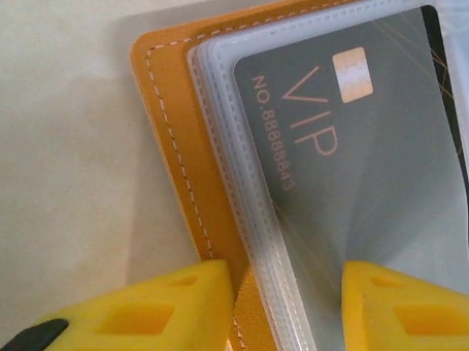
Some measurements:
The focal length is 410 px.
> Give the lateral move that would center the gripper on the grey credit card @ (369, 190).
Right 0.8 inches.
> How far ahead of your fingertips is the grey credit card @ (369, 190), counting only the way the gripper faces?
0.4 inches.
